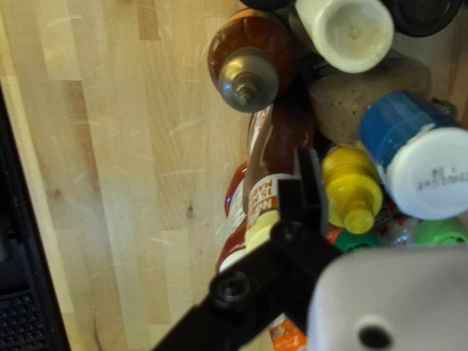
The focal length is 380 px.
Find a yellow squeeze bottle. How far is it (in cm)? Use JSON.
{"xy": [350, 180], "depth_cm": 23.6}
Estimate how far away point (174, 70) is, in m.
0.341
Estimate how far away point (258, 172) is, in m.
0.226
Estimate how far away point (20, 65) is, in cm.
33.7
